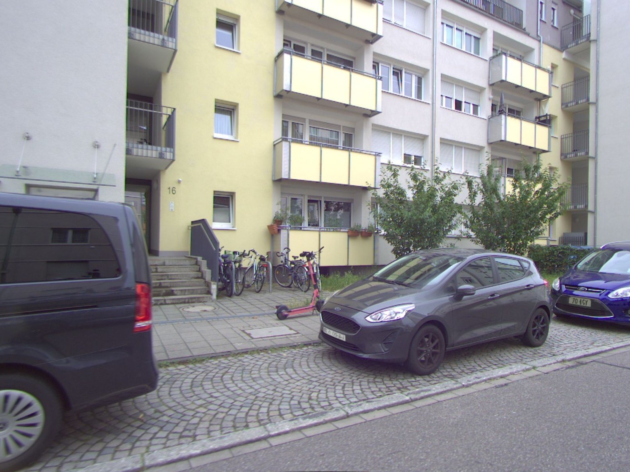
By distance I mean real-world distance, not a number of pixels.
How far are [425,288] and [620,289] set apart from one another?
4.92 meters

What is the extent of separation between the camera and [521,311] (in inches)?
227

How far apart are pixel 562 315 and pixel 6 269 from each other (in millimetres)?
9292

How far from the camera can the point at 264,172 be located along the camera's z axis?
13.1 meters

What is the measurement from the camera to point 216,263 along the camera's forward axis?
10.1 metres

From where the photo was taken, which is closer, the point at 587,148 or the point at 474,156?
the point at 474,156

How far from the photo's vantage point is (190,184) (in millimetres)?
11924

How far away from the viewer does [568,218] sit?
24.0 meters

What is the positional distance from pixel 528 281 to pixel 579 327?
6.66ft

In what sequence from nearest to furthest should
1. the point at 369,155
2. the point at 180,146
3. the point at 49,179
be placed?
the point at 49,179 < the point at 180,146 < the point at 369,155

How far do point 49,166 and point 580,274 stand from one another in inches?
400

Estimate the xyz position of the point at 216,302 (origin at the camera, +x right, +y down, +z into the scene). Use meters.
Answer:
(-2.06, 1.34, 8.19)

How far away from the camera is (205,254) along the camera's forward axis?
31.8 feet

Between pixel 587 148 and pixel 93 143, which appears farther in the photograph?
pixel 587 148

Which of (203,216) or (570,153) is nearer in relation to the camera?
(203,216)

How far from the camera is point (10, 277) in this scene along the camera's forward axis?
2.67 meters

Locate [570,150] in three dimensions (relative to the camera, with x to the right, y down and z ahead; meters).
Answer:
(14.06, -4.51, 20.92)

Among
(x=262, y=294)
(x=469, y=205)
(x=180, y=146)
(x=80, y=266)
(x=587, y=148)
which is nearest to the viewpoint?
(x=80, y=266)

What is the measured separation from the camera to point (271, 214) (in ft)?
43.3

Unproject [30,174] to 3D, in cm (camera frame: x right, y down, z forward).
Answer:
(-490, -102, 685)

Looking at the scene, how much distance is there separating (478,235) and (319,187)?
646 cm

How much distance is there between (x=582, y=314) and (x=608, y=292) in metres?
1.15

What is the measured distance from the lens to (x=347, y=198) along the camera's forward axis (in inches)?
610
